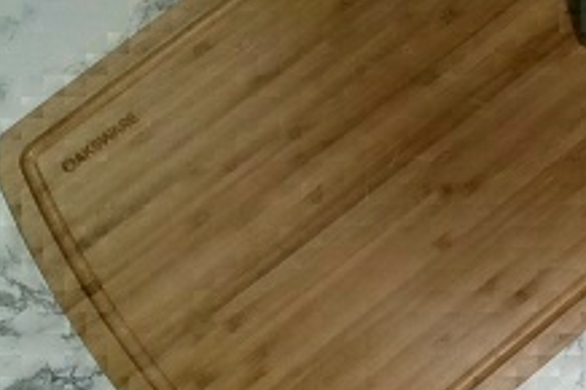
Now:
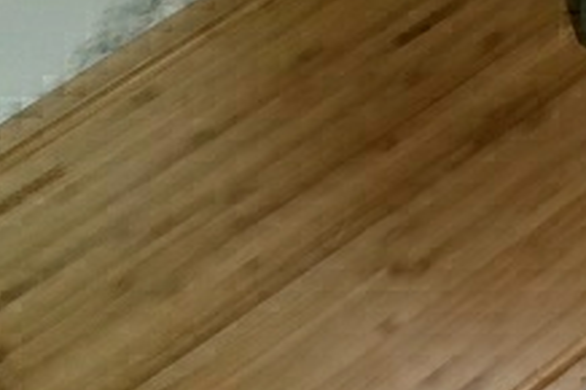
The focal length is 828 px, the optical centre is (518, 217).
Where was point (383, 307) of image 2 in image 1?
[438, 225]
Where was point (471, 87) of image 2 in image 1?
[506, 16]
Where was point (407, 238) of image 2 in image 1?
[456, 160]
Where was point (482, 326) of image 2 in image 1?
[531, 237]
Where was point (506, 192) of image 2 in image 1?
[546, 112]
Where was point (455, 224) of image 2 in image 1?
[500, 145]
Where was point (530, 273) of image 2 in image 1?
[573, 185]
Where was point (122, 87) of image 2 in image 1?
[183, 38]
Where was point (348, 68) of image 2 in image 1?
[390, 6]
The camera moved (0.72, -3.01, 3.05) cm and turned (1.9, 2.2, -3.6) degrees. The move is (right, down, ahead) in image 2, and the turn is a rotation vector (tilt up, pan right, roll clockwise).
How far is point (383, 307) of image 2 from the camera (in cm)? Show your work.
Same point in image 1: (438, 225)
Lens distortion: small
Corrected for the turn = (438, 225) rotated by (-1.9, -2.2, 3.6) degrees = (405, 246)
Disparity in y = 246 - 307 = -61 px
Pixels from centre = 246 - 217 = 29 px
Depth = (focal length * move down - pixels from centre * move ahead) / disparity = (828 * (-3.01) - 29 * 3.05) / (-61) = (-2492.28 - 88.45) / (-61) = -2580.73 / (-61) = 42.3 cm
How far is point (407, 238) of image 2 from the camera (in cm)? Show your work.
Same point in image 1: (456, 160)
Lens distortion: small
Corrected for the turn = (456, 160) rotated by (-1.9, -2.2, 3.6) degrees = (427, 183)
Disparity in y = 183 - 238 = -55 px
Pixels from centre = 183 - 217 = -34 px
Depth = (focal length * move down - pixels from centre * move ahead) / disparity = (828 * (-3.01) - (-34) * 3.05) / (-55) = (-2492.28 - (-103.7)) / (-55) = -2388.58 / (-55) = 43.4 cm
